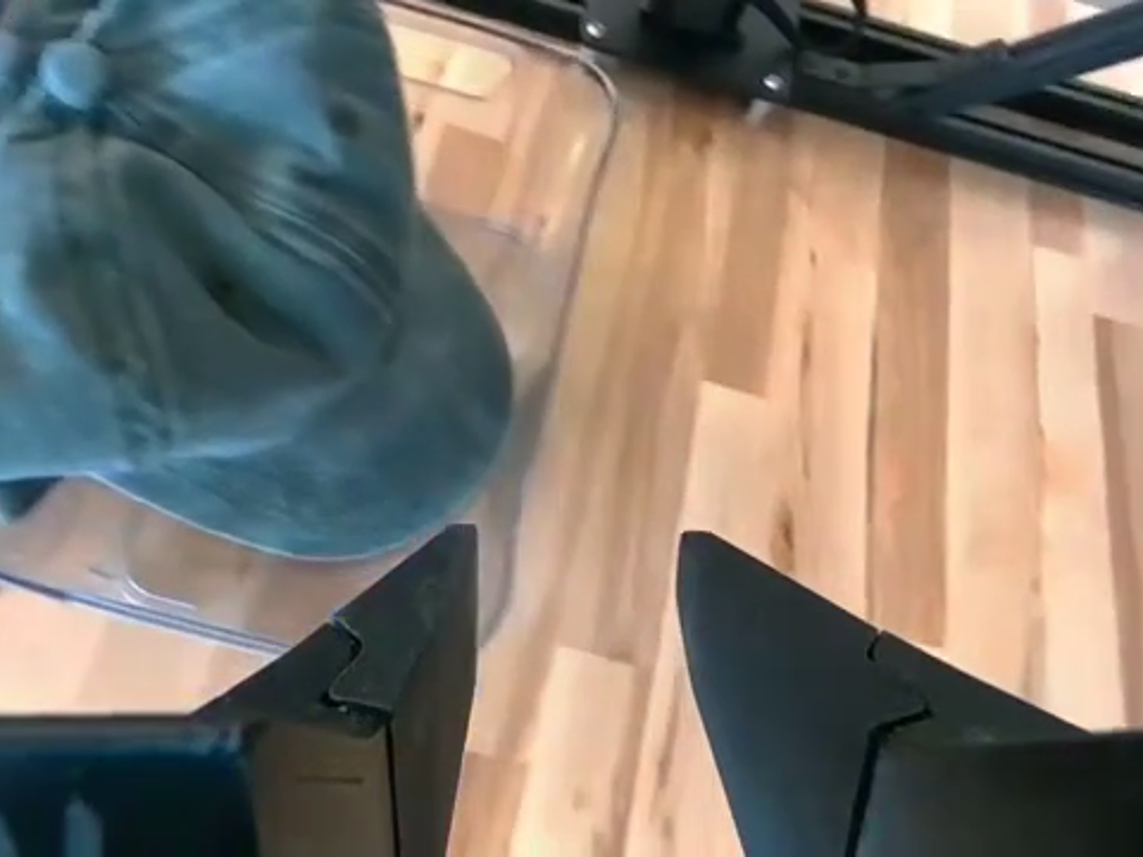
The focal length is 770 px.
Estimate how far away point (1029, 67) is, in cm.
41.4
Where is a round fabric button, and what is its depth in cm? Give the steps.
Pixel: (75, 67)
Opposite edges: (41, 74), (105, 74)
Size in pixels = 105 − 41 = 64 px
Real size ≈ 1.7 cm
Depth = focal length × real size / size in pixels = 770 × 1.7 / 64 = 20.5 cm
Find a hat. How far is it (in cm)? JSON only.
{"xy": [196, 313], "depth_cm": 20.5}
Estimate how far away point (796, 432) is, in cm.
38.6
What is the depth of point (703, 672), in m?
0.10
